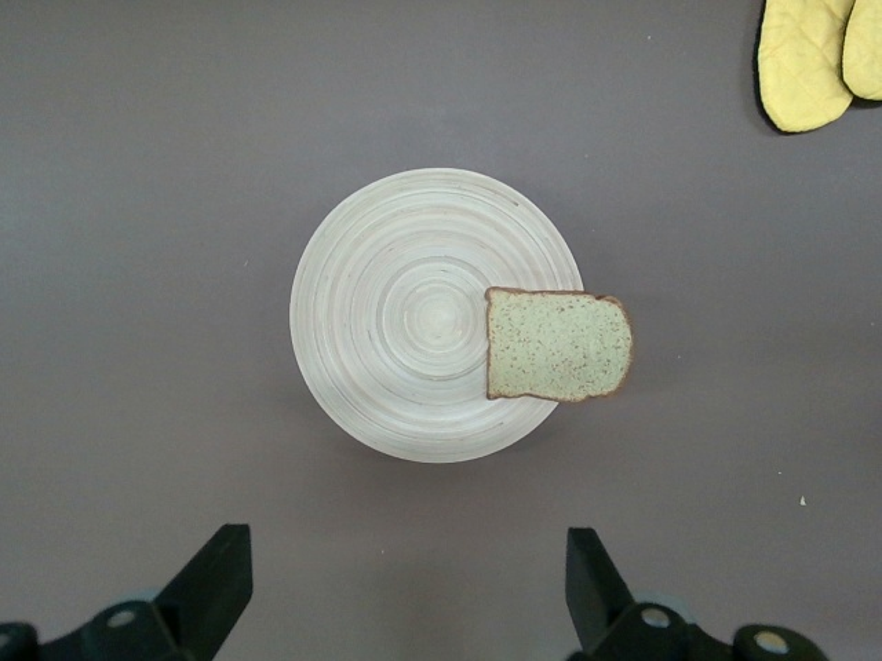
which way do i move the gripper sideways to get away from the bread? Left.
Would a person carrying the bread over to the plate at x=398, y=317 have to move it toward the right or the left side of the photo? Left.
